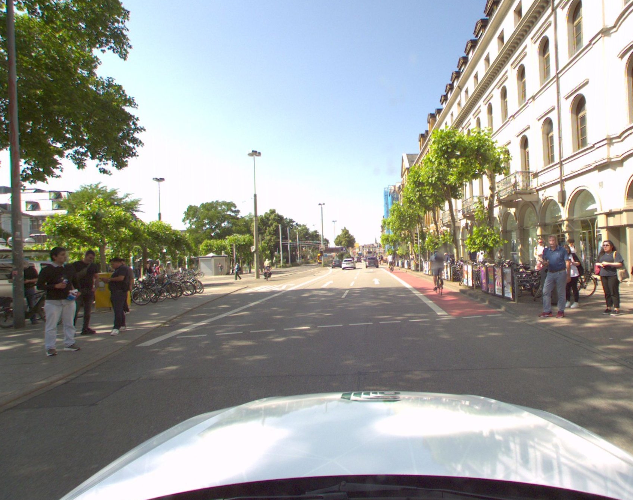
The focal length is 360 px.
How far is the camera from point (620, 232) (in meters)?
12.0

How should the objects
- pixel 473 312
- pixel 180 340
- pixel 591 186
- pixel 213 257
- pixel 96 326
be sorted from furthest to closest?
1. pixel 213 257
2. pixel 591 186
3. pixel 96 326
4. pixel 473 312
5. pixel 180 340

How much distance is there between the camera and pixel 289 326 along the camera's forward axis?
8.02 meters

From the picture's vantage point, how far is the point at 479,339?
6.02 meters

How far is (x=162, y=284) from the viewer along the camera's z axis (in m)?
16.6

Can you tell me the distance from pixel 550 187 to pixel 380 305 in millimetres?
11523

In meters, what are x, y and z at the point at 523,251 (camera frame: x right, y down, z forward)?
(11.95, 0.07, 19.49)

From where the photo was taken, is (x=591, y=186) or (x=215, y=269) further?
(x=215, y=269)

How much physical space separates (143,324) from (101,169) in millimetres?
10611

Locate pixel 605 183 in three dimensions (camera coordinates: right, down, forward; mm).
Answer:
(10687, -2418, 12116)

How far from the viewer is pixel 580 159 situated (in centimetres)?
1359

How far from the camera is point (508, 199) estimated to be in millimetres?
19640

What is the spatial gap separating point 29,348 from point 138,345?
2.05 m

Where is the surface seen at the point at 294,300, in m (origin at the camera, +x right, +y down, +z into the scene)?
(-0.70, 1.82, 13.41)

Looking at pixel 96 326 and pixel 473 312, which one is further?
pixel 96 326

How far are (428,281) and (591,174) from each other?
919cm

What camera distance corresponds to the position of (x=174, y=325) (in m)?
9.34

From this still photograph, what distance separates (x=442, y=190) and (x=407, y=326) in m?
17.7

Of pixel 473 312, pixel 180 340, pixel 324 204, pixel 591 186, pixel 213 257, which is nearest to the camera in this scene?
pixel 180 340

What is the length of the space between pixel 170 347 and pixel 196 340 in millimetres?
460

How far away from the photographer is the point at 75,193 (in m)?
63.2

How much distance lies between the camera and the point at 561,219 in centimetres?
1495

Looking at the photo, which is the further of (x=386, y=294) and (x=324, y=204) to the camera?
(x=324, y=204)
